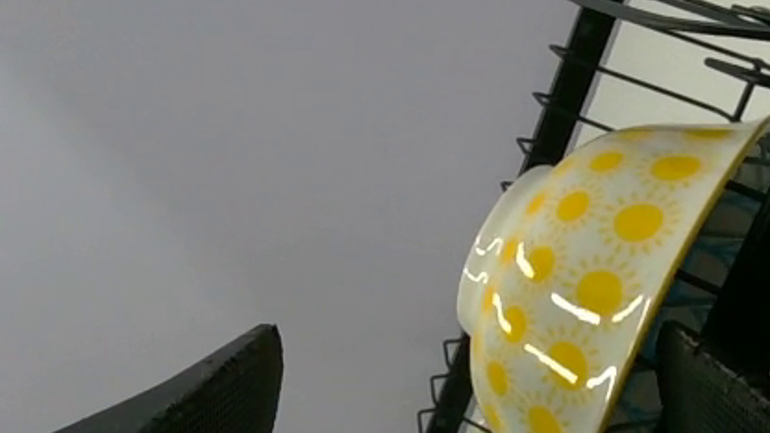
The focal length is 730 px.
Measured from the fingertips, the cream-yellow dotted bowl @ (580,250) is 2.6 centimetres away.
